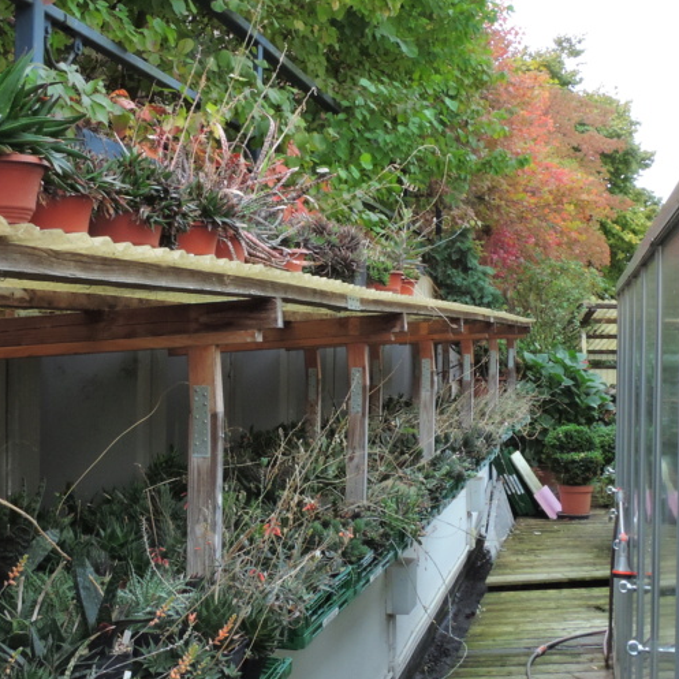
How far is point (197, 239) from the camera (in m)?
3.758
